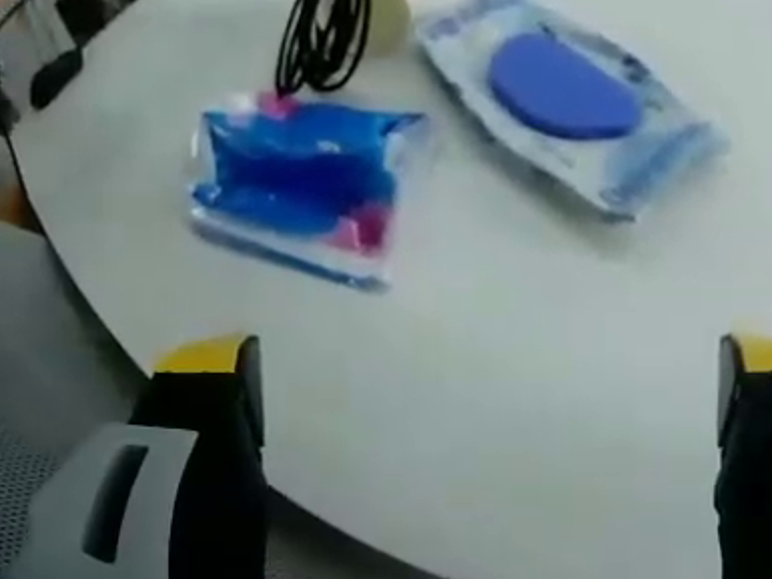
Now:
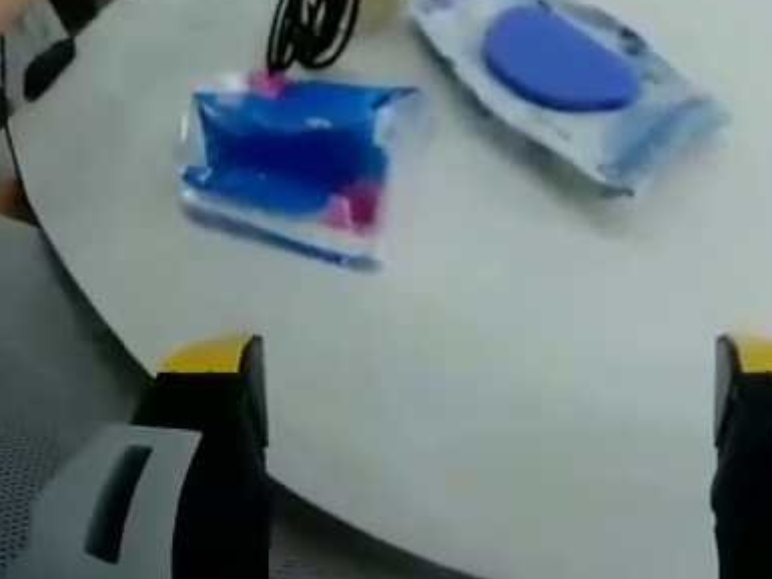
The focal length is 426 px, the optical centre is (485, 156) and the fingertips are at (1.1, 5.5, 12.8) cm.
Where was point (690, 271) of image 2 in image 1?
[689, 293]
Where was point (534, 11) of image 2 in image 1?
[539, 38]
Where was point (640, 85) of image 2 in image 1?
[642, 112]
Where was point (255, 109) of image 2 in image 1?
[267, 132]
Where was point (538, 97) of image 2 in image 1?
[542, 124]
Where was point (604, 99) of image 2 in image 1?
[606, 126]
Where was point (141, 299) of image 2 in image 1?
[147, 311]
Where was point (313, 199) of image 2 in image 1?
[322, 221]
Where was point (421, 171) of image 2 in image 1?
[428, 195]
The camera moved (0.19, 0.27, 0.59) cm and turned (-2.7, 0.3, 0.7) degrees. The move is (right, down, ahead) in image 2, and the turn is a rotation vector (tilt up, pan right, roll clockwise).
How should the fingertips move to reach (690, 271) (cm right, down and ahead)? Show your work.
Same point in image 1: (689, 293)
Lens distortion: too large to triangulate
Estimated depth ~ 18.0 cm
Right of the camera ~ 9.7 cm
Down from the camera ~ 5.4 cm
Offset = (right, down, depth) - fingertips = (9.7, 5.4, 18.0) - (1.1, 5.5, 12.8) = (8.6, -0.1, 5.2) cm
Between the fingers? no
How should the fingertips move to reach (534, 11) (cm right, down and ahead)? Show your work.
Same point in image 1: (539, 38)
Lens distortion: small
With the camera's turn undone = (539, 38) rotated by (2.7, -0.3, -0.7) degrees = (536, 16)
Shift in y = 16 - 11 = 5 px, too small to triangulate
Estimated depth ~ 28.6 cm
Right of the camera ~ 3.4 cm
Down from the camera ~ -10.3 cm
Offset = (right, down, depth) - fingertips = (3.4, -10.3, 28.6) - (1.1, 5.5, 12.8) = (2.3, -15.8, 15.8) cm
Between the fingers? no
